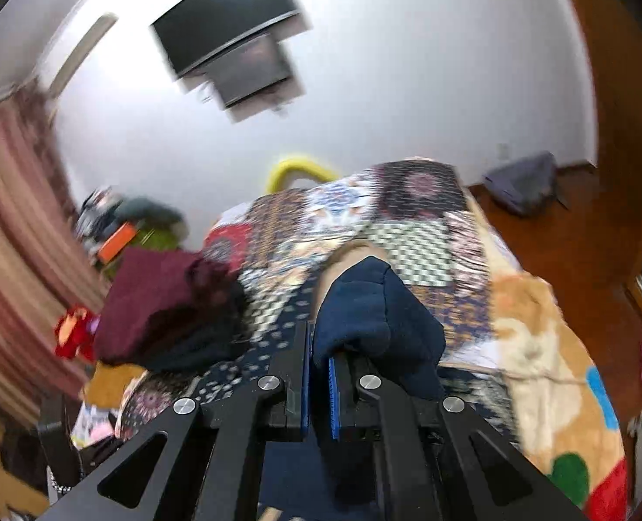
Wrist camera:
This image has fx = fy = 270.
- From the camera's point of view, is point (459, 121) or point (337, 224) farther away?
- point (459, 121)
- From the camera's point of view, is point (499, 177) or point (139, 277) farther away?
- point (499, 177)
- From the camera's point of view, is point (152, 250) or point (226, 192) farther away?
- point (226, 192)
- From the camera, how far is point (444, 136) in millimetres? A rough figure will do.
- 1263 mm
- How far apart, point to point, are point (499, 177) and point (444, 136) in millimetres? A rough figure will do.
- 375 mm
